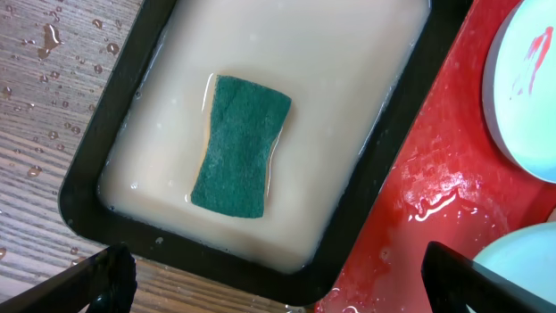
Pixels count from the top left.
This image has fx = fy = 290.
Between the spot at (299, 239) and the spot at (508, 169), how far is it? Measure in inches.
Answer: Approximately 8.3 inches
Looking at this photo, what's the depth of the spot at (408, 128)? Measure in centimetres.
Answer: Approximately 20.6 centimetres
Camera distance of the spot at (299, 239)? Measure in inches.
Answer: Approximately 9.3 inches
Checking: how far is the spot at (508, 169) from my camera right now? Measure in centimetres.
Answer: Approximately 27.0 centimetres
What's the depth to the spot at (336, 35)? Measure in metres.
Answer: Approximately 0.218 metres
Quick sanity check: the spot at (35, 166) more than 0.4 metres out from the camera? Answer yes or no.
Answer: No
